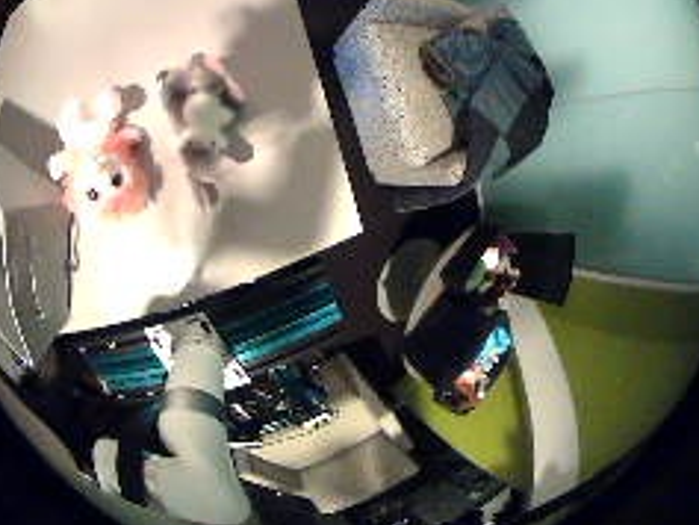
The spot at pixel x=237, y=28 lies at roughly 0.18 m from the camera.
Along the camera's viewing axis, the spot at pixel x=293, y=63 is 0.25 m out.
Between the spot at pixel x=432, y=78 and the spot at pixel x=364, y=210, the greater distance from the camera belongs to the spot at pixel x=364, y=210.
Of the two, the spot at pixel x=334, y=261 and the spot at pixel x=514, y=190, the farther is the spot at pixel x=514, y=190.
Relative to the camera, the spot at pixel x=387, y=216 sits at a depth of 1.41 m.
